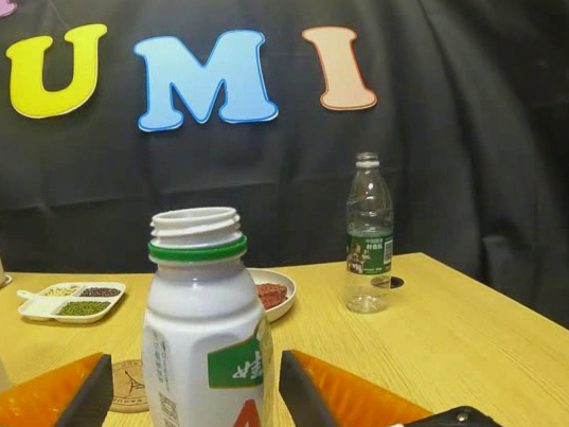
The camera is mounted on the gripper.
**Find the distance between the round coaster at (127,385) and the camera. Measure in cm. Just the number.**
23.5

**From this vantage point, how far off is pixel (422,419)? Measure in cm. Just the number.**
7.9

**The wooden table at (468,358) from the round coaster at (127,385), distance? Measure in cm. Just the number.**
31.3

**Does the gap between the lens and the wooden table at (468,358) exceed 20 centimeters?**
yes

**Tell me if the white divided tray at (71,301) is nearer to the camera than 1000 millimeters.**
yes

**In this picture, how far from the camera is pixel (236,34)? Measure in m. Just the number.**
0.739

